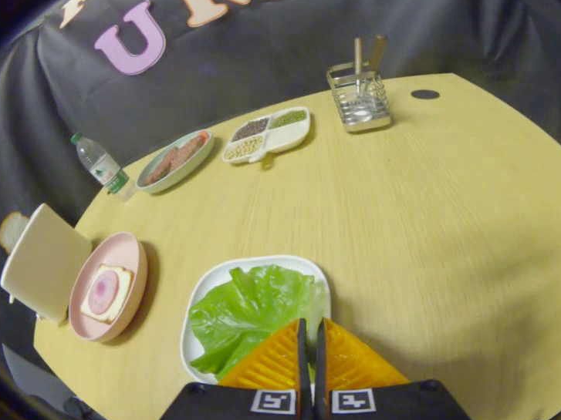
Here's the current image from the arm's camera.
Prompt: distance camera point (x=414, y=125)
Report lengths in centimetres.
Response: 33

Prompt: What's farther from the viewpoint: the bread slice near (x=106, y=292) or the pink plate near (x=129, y=248)?
Response: pink plate

Prompt: Which has the larger distance to the camera, the wooden table near (x=448, y=243) or point (x=232, y=215)?
Response: point (x=232, y=215)

Prompt: Can you measure the bread slice near (x=106, y=292) to point (x=278, y=231)? Report lengths in centimetres.
Response: 27

